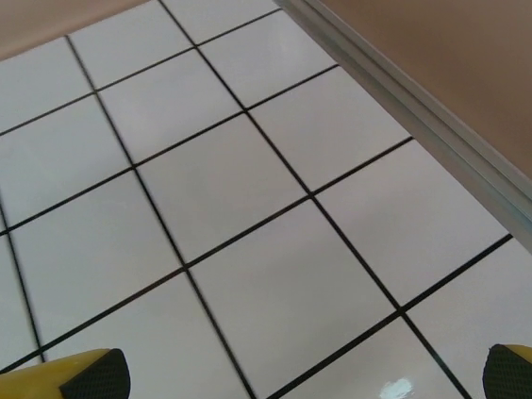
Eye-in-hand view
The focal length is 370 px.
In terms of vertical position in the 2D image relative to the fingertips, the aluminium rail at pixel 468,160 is further up.
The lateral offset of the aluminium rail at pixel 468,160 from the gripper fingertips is 0.122 metres right.
